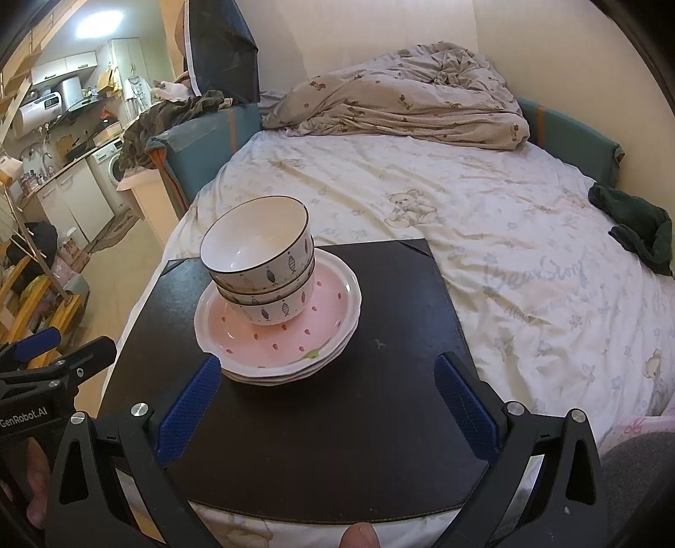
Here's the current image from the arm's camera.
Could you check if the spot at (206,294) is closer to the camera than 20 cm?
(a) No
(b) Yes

a

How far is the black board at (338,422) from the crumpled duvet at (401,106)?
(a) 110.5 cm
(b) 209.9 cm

a

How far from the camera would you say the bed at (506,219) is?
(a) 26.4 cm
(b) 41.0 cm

b

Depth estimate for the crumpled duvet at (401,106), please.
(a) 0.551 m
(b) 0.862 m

b

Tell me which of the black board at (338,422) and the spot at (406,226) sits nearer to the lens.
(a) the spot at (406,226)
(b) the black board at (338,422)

b

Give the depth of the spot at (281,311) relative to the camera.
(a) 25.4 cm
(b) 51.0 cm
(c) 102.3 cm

a

